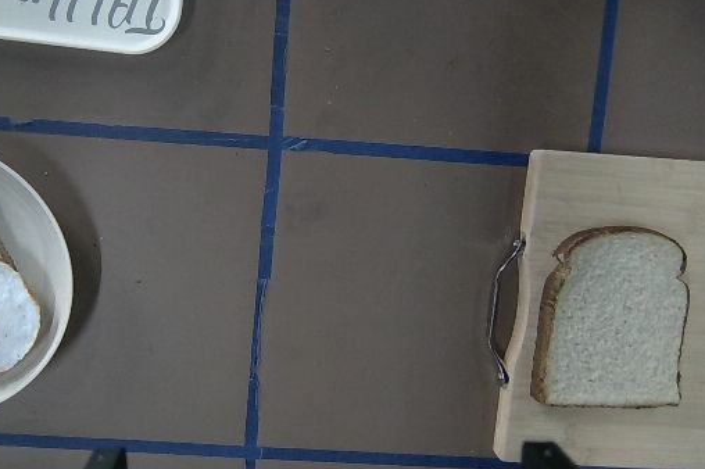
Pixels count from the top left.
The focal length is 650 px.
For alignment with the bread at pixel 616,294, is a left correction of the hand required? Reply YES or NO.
NO.

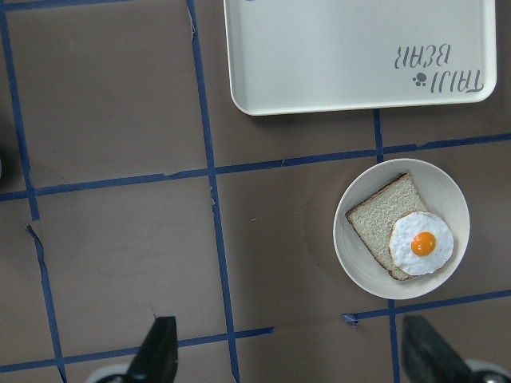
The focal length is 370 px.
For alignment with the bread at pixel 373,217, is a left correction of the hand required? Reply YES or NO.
NO.

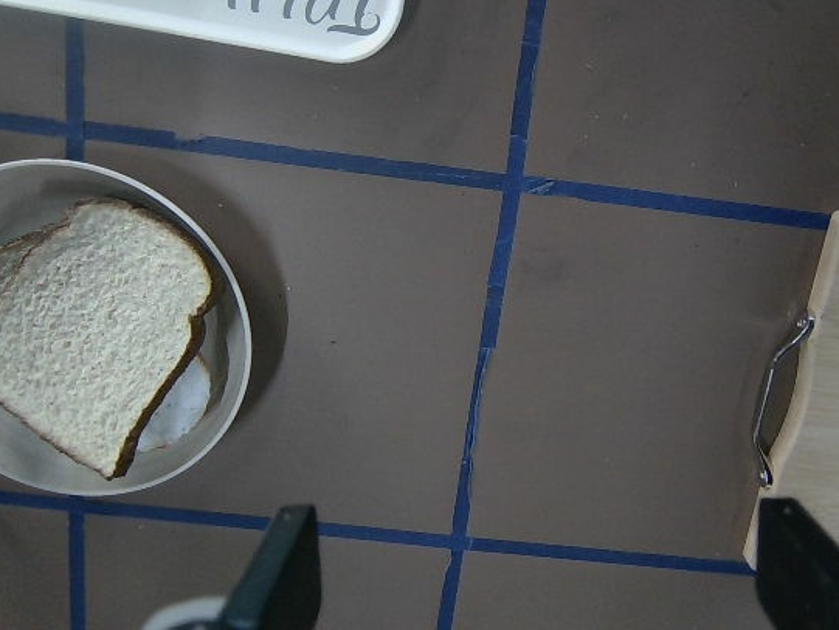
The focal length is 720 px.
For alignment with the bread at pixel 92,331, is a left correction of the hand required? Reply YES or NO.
YES.

